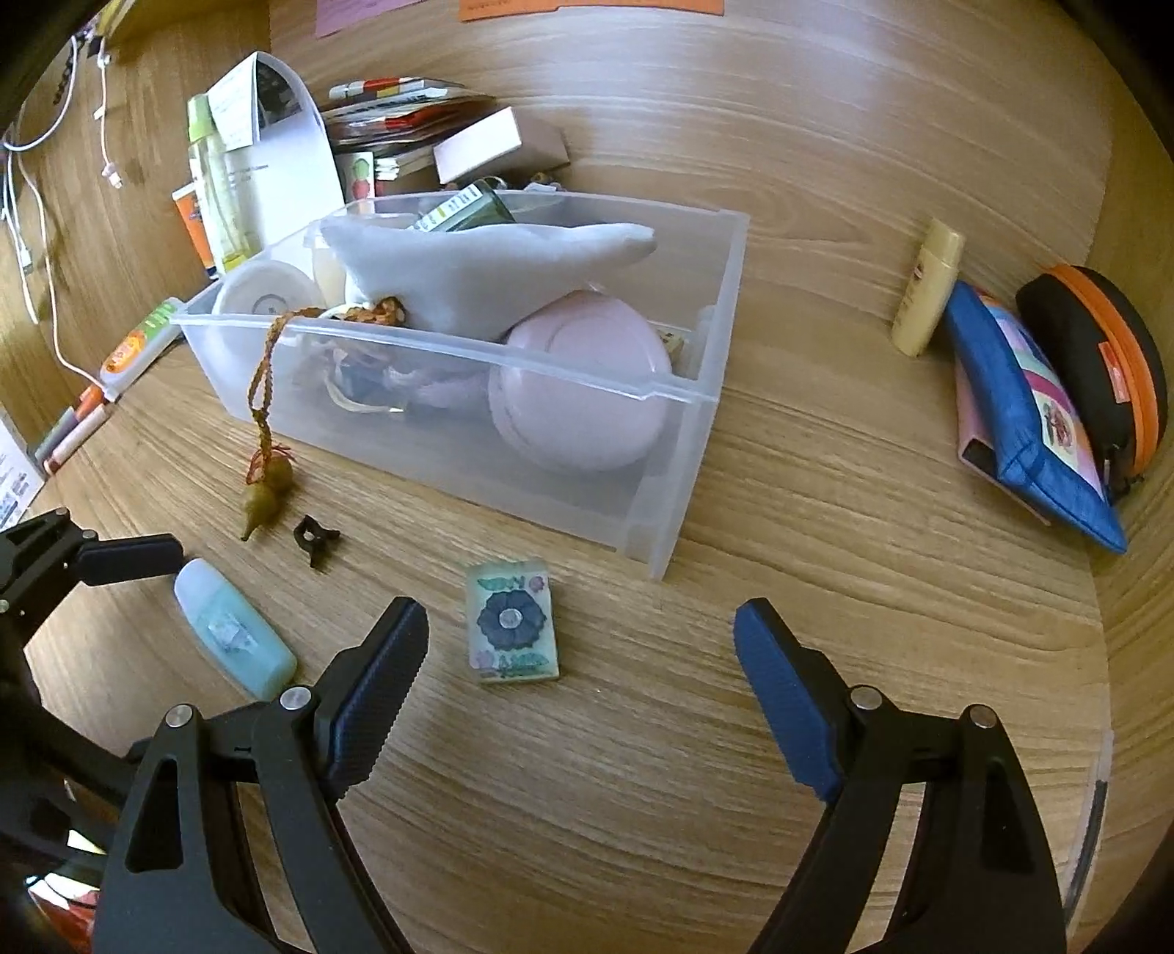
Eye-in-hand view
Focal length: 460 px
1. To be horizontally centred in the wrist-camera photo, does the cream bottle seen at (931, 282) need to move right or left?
left
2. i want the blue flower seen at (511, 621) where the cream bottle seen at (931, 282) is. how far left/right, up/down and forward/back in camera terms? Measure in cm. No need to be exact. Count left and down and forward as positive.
-25, -17, 8
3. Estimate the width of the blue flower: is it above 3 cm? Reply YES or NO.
NO.
